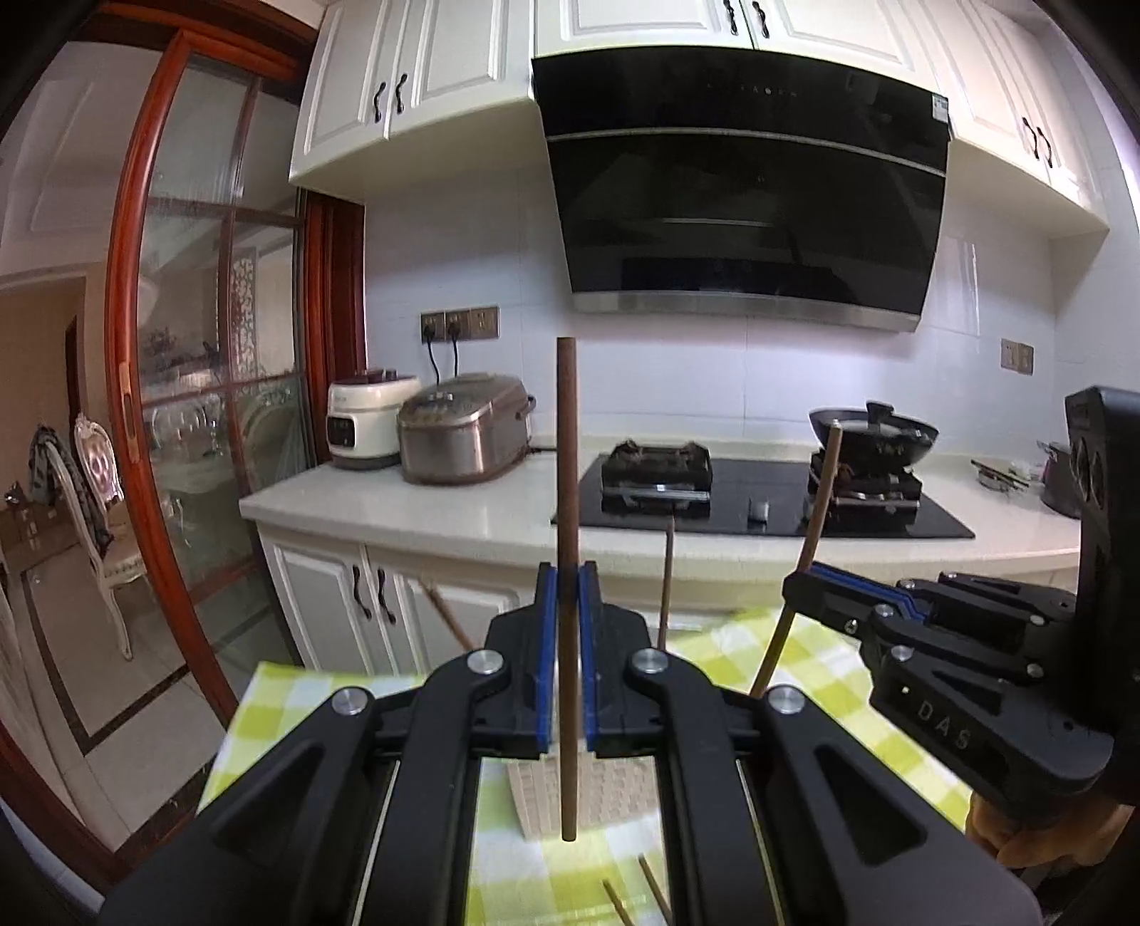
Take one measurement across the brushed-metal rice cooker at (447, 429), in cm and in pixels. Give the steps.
Real size ≈ 29.9 cm
Opposite edges: (399, 434), (528, 423)
Size in pixels = sqrt((528 - 399)^2 + (434 - 423)^2) = 129 px
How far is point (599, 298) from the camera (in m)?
1.00
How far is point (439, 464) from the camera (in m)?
0.90
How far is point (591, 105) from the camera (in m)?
0.65
